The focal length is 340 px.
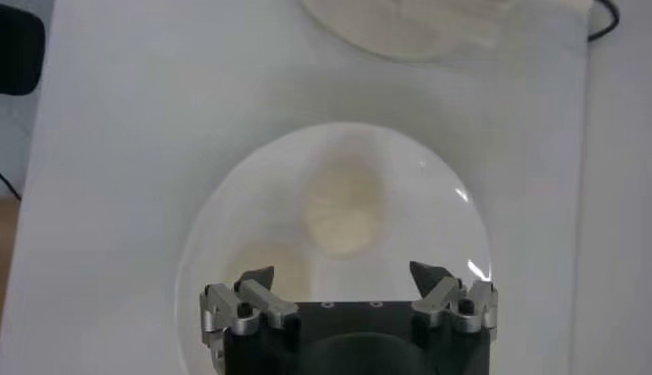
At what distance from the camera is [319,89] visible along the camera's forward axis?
0.337 metres

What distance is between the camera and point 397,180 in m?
0.346

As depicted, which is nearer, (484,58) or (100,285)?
(100,285)

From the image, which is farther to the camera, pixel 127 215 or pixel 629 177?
pixel 629 177

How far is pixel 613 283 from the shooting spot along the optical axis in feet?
1.304

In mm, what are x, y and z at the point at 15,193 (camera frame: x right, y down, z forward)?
(-666, -1, 708)

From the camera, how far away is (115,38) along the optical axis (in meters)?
0.284

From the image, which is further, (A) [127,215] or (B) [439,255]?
(B) [439,255]

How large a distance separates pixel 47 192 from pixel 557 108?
55.7 centimetres

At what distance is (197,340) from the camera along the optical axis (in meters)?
0.289

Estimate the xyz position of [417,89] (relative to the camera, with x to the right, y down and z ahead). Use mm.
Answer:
(98, -115, 370)

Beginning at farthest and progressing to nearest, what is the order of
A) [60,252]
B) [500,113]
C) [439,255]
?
[500,113]
[439,255]
[60,252]

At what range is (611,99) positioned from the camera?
0.426 m

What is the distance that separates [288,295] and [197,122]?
17.9 cm

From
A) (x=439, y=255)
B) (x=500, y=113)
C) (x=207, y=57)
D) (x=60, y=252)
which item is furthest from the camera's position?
(x=500, y=113)

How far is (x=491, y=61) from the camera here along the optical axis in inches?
15.80

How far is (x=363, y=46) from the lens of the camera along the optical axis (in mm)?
347

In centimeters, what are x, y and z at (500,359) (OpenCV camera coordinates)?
(20.5, 19.7, 39.6)

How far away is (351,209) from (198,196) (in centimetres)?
14.5

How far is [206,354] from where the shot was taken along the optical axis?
0.291 metres

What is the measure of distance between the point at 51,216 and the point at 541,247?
514mm

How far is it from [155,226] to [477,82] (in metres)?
0.378

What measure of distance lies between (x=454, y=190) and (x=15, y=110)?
2.860 feet
